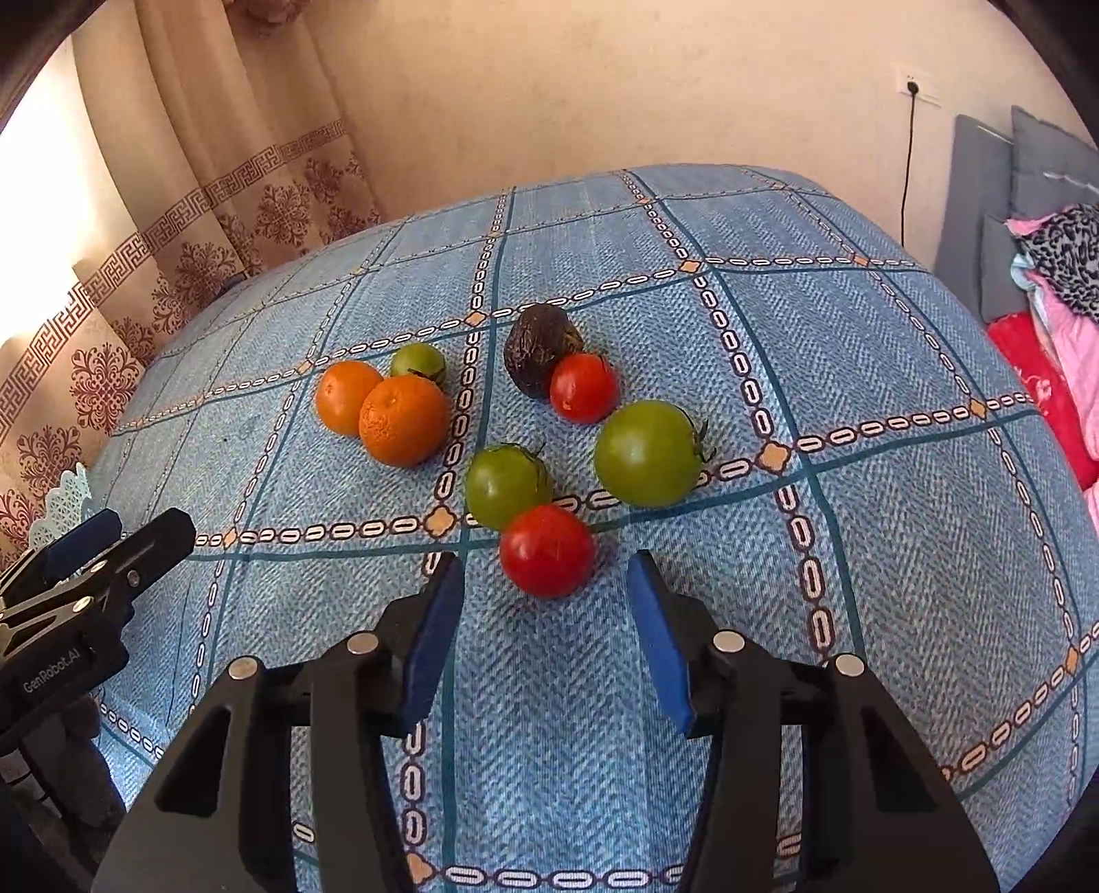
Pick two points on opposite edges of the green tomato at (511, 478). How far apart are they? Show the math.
Actual size ≈ 2.9 cm
Edge pixels: (467, 505), (541, 461)
Apparent size = √((541 − 467)² + (505 − 461)²) = 86 px
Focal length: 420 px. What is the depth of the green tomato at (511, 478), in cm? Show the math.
Distance = focal length × actual size ÷ apparent size = 420 × 2.9 ÷ 86 = 14.2 cm
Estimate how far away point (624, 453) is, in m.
0.127
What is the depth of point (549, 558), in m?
0.118
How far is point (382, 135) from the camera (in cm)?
78.9
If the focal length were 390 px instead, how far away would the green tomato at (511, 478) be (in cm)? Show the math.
Distance = focal length × actual size ÷ apparent size = 390 × 2.9 ÷ 86 = 13.2 cm
